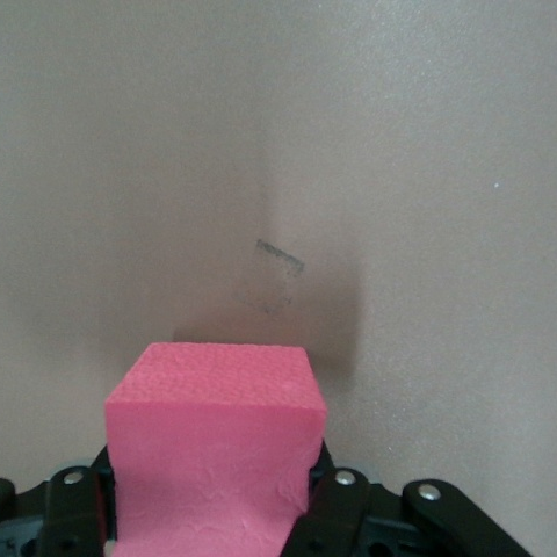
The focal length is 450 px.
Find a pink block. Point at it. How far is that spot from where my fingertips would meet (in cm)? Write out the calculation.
Where the fingertips would meet: pixel (220, 453), depth ≈ 16.4 cm
Pink block: pixel (215, 426), depth ≈ 11.9 cm
Forward = object depth − fingertip depth = 11.9 − 16.4 = -4.5 cm
Right of the fingertips ≈ 0.2 cm
Down from the fingertips ≈ -2.4 cm
Distance = √(forward² + right² + down²) = √((-4.5)² + 0.2² + (-2.4)²) = 5.1 cm
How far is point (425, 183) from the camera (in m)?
0.161
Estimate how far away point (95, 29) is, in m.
0.167
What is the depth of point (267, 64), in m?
0.162
